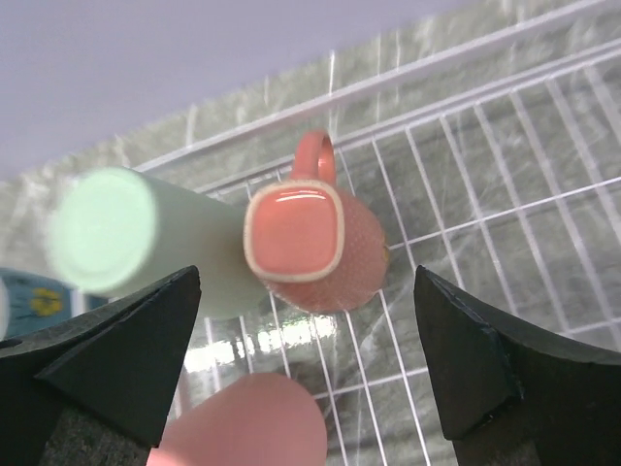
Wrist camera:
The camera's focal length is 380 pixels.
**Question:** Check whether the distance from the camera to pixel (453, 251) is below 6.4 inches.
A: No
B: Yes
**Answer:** A: No

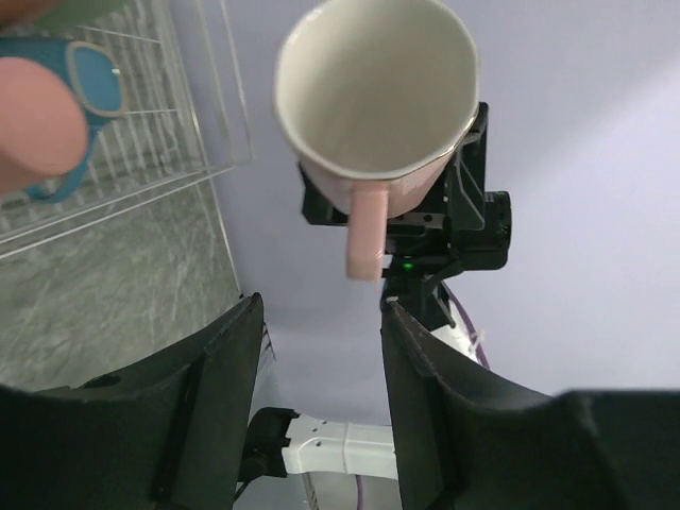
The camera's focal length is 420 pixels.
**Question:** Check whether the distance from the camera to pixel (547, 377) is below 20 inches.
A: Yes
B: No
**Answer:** B: No

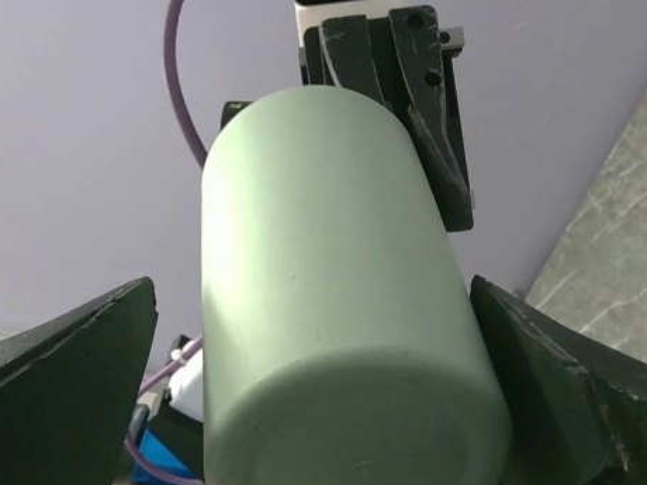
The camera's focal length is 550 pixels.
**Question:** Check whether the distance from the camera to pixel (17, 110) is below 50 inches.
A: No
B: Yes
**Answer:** B: Yes

